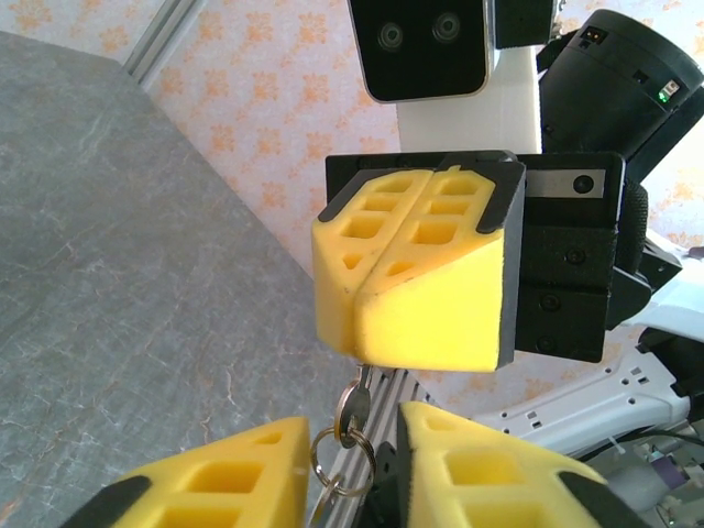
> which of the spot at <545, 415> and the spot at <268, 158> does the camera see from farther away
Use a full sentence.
Comparing how far the spot at <545, 415> and the spot at <268, 158> are from the camera, the farther is the spot at <268, 158>.
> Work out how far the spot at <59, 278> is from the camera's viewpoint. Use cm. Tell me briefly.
The spot at <59, 278> is at a depth of 39.4 centimeters.
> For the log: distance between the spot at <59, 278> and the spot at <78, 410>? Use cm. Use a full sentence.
The direct distance between the spot at <59, 278> and the spot at <78, 410> works out to 13.1 centimeters.
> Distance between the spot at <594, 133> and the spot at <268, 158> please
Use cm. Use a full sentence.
distance from the spot at <594, 133> to the spot at <268, 158> is roughly 65.5 centimeters
